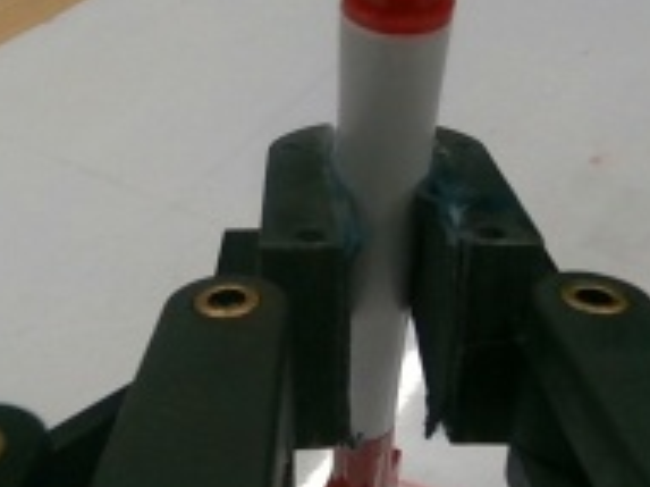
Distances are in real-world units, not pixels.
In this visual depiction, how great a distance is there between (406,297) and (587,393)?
4.2 cm

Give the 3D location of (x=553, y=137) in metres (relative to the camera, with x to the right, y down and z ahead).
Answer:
(0.079, -0.037, 0.256)

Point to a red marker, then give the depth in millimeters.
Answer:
(379, 291), 102 millimeters

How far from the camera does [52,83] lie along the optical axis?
0.307m

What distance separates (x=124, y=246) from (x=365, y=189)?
0.490 ft

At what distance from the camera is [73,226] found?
9.33 inches

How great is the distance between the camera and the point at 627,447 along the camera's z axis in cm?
5.7

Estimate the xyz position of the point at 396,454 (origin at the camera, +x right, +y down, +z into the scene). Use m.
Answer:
(0.014, 0.043, 0.149)

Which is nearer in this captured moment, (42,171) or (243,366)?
(243,366)

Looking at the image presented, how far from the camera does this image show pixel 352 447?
11.8cm

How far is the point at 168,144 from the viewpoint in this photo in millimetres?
268

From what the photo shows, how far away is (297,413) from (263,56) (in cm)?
24.7

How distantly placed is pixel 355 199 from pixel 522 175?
6.21 inches

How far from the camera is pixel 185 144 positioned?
0.267m

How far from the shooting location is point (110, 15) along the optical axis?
1.157ft

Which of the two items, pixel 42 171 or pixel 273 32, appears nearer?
pixel 42 171

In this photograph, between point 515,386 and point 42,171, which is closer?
point 515,386

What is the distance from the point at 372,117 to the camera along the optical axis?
88mm
